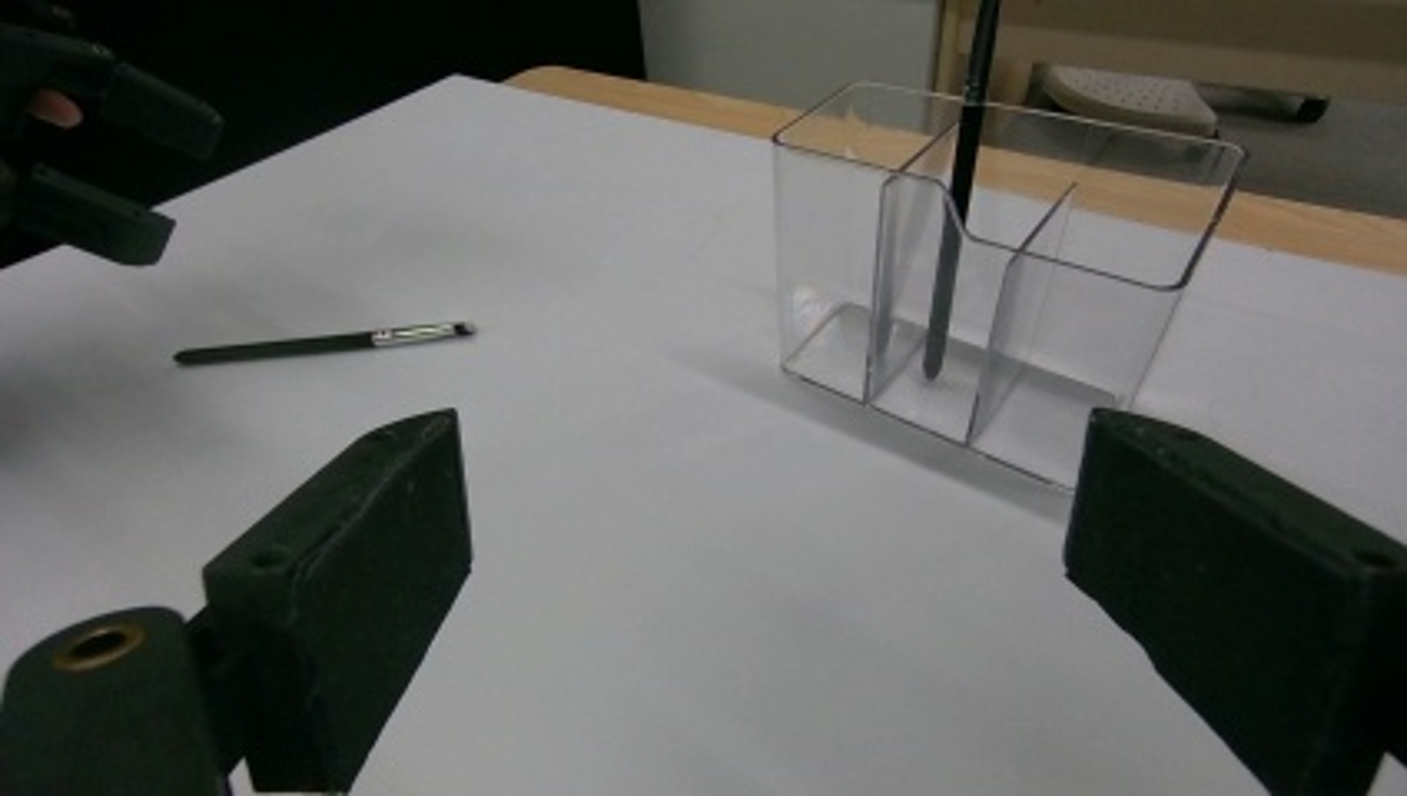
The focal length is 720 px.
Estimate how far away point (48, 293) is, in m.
0.408
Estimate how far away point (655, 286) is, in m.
0.359
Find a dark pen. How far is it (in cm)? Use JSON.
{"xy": [403, 336], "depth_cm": 34.2}
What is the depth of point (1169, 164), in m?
0.218
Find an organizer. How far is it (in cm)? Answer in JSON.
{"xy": [1100, 197], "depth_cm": 23.6}
